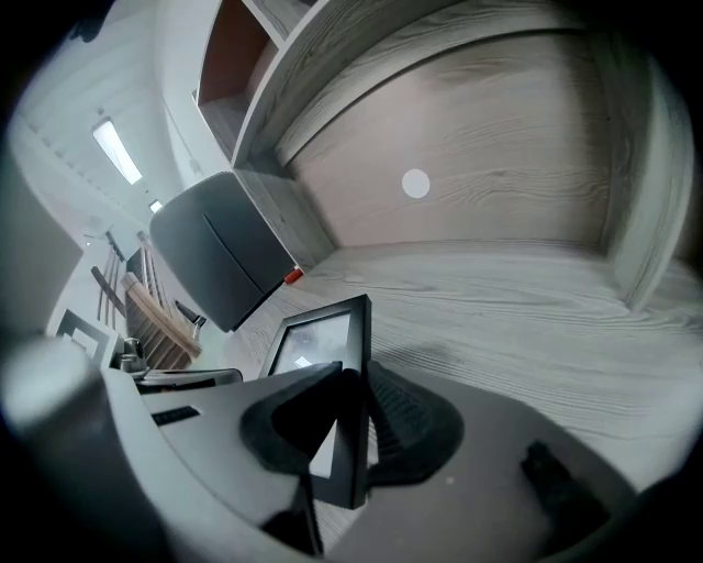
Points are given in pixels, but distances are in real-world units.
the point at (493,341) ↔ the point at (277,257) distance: 63 cm
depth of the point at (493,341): 13 cm
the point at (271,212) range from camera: 37 cm
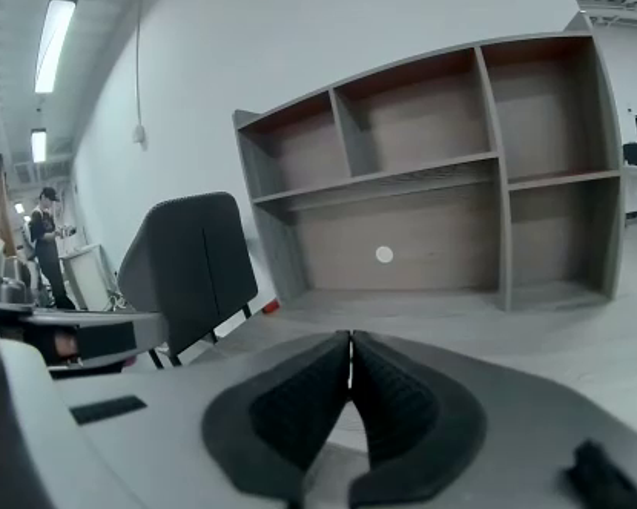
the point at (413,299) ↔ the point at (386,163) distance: 37 cm
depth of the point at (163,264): 55 cm
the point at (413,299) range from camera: 58 cm
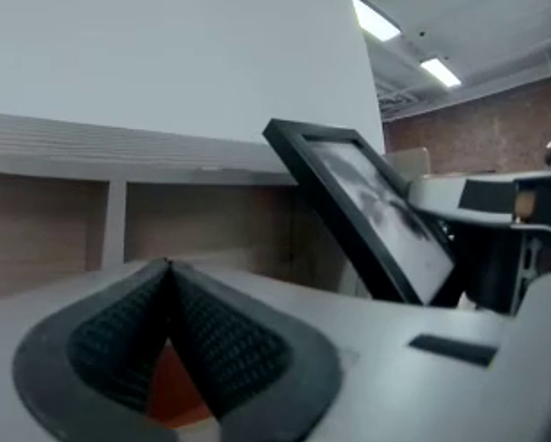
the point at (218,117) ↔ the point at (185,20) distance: 16 cm
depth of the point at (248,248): 40 cm
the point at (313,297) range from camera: 9 cm
